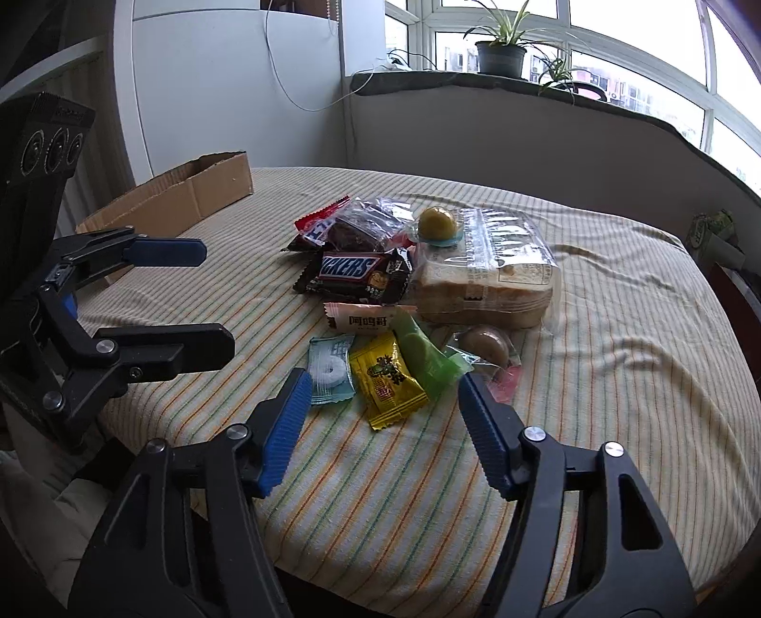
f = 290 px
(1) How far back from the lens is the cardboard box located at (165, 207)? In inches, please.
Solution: That's 10.0 inches.
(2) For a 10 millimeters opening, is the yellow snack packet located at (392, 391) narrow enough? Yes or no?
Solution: No
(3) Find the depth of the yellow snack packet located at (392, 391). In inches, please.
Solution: I'd estimate 4.9 inches.
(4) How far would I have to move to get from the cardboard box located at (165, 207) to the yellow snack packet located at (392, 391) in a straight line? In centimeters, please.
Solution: It's about 31.8 centimeters.
